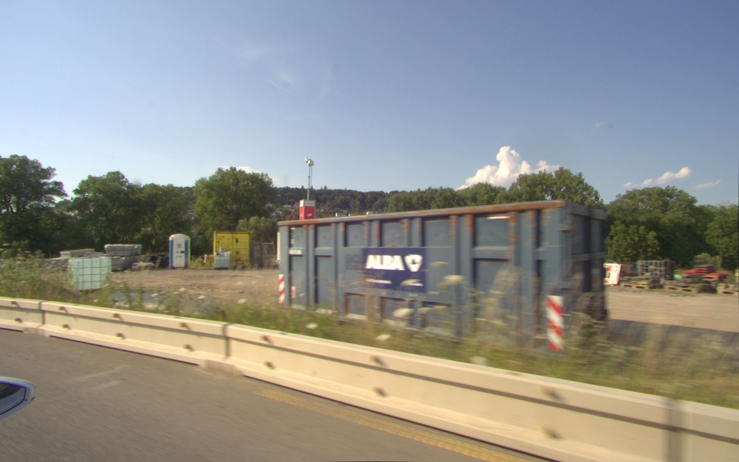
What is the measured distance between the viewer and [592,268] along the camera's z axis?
5816 mm

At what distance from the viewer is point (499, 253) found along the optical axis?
5.62m

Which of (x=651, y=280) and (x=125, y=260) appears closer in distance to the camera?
(x=651, y=280)

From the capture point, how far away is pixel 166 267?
26.8 meters

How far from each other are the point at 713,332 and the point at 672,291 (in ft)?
33.9

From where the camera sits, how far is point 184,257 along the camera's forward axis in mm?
25986

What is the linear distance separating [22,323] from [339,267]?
5.42 m

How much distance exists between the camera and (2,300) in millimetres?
6456

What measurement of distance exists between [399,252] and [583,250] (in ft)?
9.54

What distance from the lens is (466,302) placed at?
5.96m

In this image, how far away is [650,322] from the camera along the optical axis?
8742 millimetres

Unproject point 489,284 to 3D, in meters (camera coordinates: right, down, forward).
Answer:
(1.82, 0.68, 5.77)

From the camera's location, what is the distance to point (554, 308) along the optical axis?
16.6 ft

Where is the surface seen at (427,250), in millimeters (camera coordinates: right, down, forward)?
(986, 203, 6449)

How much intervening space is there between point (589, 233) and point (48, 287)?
9880 mm

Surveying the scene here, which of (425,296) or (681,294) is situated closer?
(425,296)

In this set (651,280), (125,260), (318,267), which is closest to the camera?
(318,267)

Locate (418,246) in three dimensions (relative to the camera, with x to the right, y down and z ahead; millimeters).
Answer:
(846, 147, 6576)

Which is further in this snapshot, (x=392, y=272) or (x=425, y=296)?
(x=392, y=272)

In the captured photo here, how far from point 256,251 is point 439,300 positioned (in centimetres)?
2370

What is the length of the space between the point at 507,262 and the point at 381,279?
2.42 meters

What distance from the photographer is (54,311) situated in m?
5.94

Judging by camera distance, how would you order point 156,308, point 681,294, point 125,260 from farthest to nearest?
point 125,260, point 681,294, point 156,308
